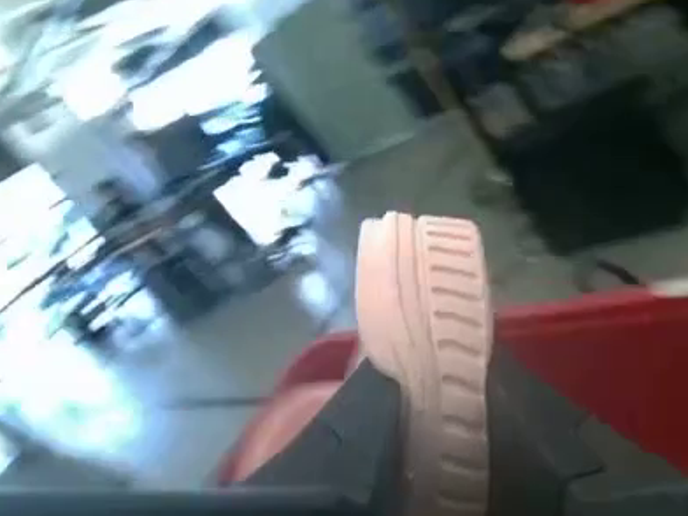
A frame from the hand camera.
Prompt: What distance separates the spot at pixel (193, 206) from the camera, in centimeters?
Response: 463.1

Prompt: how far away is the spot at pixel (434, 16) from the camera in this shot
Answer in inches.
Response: 79.0

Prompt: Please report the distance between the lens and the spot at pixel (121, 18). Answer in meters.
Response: 4.497

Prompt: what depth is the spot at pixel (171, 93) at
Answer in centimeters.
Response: 467.2

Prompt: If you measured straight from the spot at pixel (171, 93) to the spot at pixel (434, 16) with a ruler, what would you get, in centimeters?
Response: 319.2

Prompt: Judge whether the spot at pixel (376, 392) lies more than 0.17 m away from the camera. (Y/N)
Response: N

